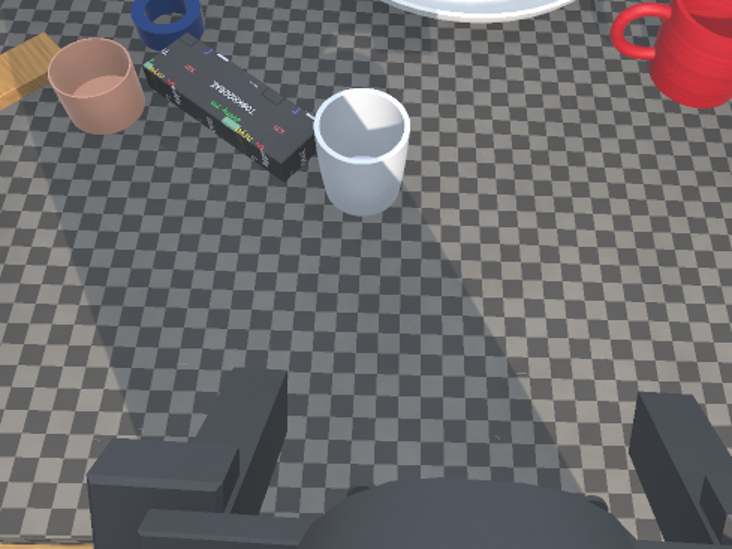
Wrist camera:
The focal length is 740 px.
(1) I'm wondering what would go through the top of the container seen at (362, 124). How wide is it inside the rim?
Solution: Approx. 5 cm.
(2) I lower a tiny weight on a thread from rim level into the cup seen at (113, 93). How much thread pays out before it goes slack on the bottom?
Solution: Approx. 4 cm.
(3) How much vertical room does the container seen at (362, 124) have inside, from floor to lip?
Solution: Approx. 6 cm.
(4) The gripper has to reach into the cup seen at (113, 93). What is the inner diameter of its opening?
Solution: Approx. 5 cm.
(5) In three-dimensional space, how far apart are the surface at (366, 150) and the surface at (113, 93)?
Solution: Approx. 17 cm.
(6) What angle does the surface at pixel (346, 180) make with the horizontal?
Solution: Approx. 87°.
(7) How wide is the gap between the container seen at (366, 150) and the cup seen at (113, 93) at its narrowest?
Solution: Approx. 14 cm.
